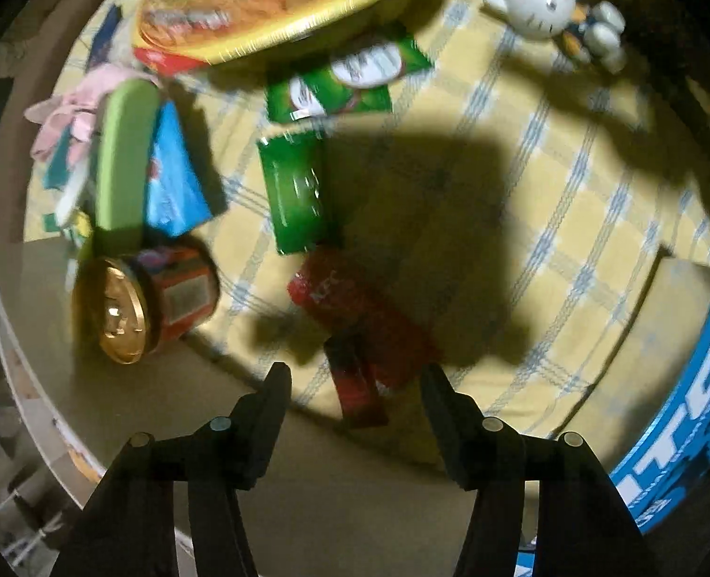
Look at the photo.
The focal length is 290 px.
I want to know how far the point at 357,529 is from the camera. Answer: I'd estimate 0.097 m.
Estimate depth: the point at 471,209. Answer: Depth: 0.104 m.
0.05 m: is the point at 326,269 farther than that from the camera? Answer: yes
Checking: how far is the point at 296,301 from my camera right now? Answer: The camera is 0.121 m from the point at 296,301.
